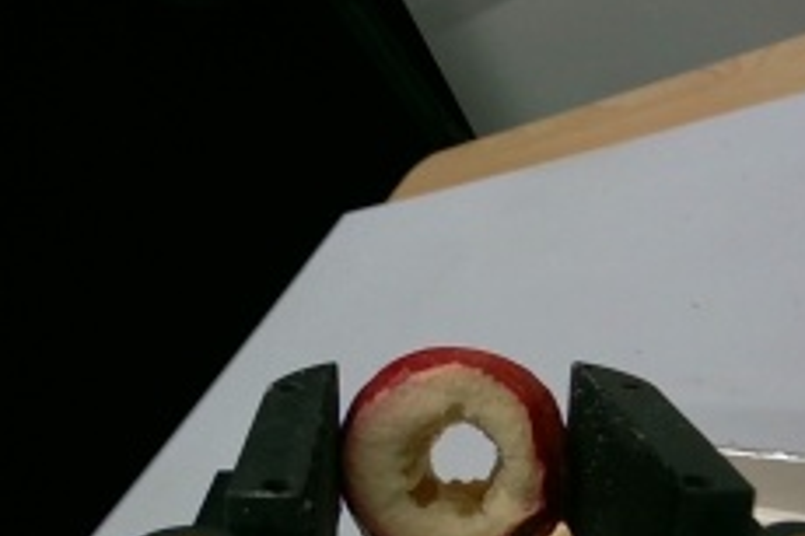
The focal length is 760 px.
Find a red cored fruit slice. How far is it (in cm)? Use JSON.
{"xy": [449, 527], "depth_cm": 8.1}
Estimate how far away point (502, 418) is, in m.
0.080
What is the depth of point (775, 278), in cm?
28.2
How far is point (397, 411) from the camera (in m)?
0.082
